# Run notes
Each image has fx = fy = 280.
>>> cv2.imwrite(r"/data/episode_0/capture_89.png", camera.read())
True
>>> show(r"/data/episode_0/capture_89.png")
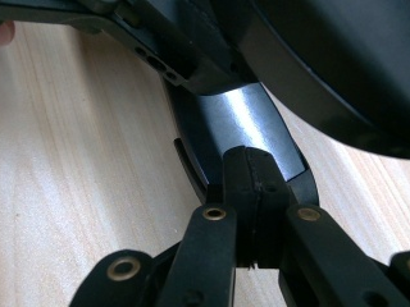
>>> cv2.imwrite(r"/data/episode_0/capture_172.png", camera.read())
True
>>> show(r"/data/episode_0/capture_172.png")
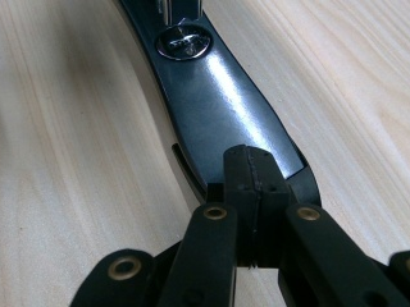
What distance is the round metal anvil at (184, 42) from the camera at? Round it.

5 inches

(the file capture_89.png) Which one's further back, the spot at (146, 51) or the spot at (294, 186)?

the spot at (294, 186)

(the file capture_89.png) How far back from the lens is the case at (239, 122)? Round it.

5 inches

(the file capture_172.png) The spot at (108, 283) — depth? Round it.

2 inches

